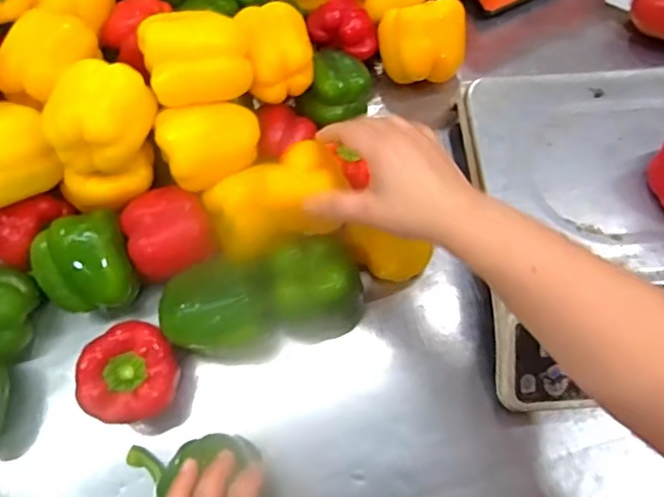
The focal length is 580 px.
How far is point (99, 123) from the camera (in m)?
0.490
